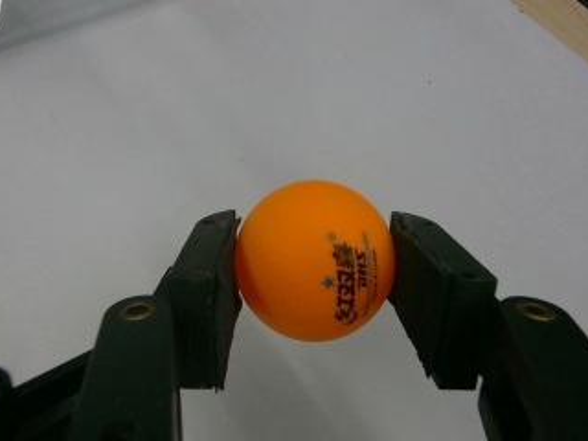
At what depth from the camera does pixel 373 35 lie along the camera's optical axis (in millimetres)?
244

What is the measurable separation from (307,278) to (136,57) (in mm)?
183

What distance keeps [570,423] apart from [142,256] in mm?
150

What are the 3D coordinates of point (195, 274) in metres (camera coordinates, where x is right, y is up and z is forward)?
(-0.017, -0.010, 0.070)

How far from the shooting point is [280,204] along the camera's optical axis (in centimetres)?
8.6

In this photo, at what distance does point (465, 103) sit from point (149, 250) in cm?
19.0

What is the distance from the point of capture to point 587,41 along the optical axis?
0.306 meters

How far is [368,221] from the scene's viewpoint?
8.6 centimetres

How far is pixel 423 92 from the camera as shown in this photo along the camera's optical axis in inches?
9.08

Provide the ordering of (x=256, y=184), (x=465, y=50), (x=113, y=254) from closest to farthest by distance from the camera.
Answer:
1. (x=113, y=254)
2. (x=256, y=184)
3. (x=465, y=50)

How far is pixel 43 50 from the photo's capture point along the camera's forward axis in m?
0.199

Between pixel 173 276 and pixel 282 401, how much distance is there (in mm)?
100

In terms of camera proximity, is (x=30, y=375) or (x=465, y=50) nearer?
(x=30, y=375)

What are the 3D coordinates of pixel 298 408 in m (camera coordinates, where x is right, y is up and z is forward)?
(0.002, -0.071, 0.150)

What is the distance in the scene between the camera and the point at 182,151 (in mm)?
188

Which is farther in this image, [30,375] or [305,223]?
[30,375]

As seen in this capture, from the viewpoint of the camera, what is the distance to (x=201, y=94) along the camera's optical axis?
20.4 centimetres

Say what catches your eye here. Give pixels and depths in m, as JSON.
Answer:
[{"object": "orange ping-pong ball", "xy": [315, 260], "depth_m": 0.077}]
